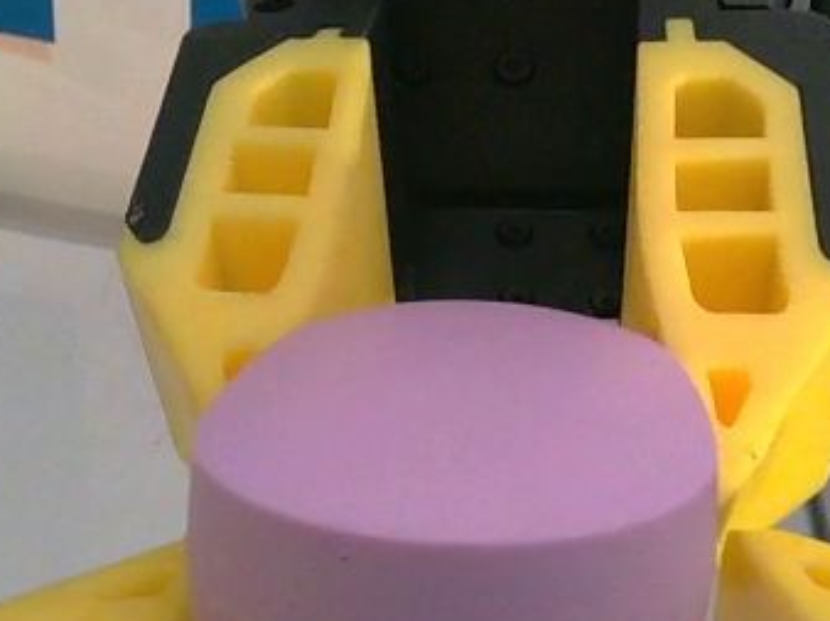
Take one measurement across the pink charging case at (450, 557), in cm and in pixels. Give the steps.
Actual size: about 3.8 cm
Endpoints: (190, 557), (713, 557)
Size in pixels = 713 - 190 = 523 px
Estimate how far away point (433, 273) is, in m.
0.168
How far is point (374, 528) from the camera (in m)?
0.061
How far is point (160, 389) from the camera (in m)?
0.109
